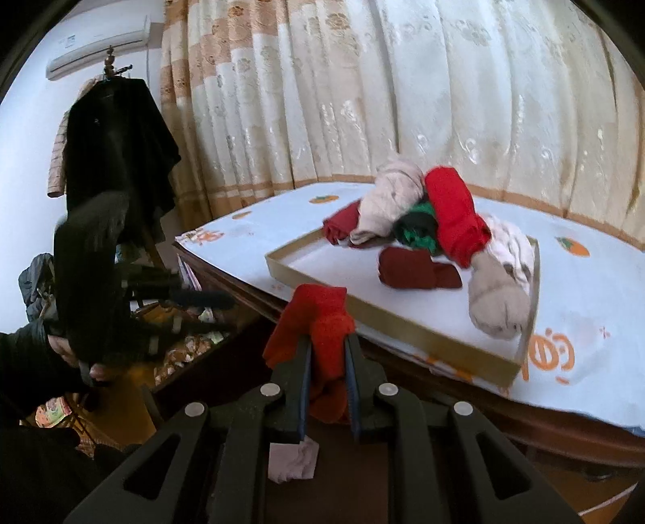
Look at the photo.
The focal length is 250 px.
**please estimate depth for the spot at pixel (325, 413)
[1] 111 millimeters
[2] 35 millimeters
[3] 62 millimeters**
1

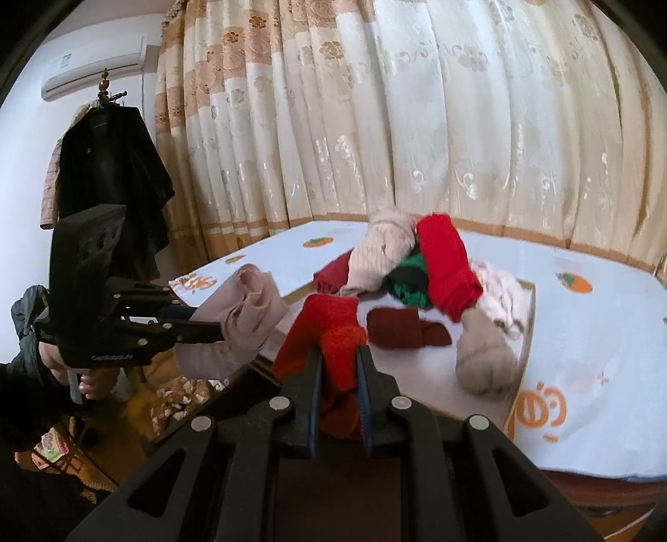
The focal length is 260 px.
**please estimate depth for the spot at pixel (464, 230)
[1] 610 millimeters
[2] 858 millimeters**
1

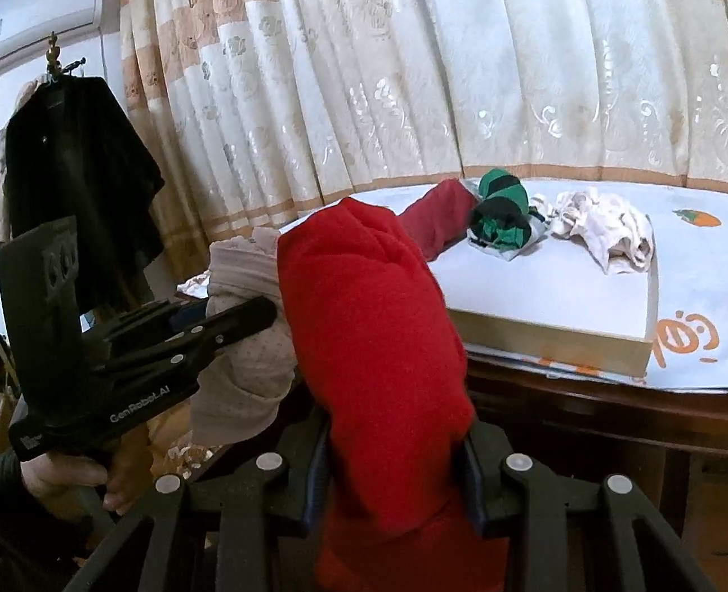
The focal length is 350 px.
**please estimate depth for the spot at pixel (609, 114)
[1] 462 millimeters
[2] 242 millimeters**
1

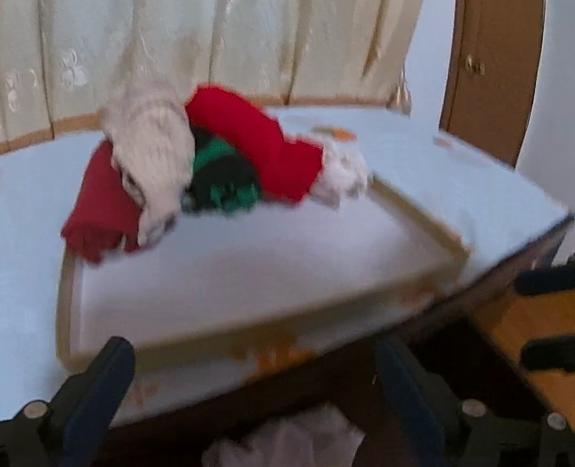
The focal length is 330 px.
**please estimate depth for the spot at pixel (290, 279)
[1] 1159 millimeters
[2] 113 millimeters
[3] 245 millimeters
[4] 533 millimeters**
3

